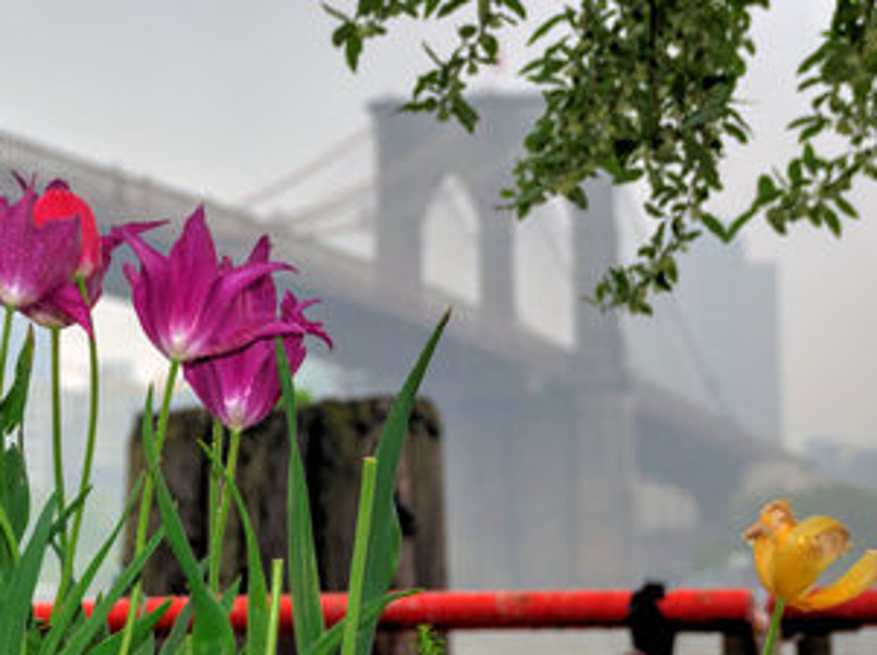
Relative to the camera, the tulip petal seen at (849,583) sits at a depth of 118.5 centimeters.
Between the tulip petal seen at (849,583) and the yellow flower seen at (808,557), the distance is 4.7 centimeters.
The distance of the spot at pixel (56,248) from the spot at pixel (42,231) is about 1.1 centimeters.
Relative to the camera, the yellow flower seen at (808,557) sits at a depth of 115.2 centimeters.
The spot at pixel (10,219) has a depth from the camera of 110.5 centimeters.
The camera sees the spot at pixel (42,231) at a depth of 109.9 centimeters.
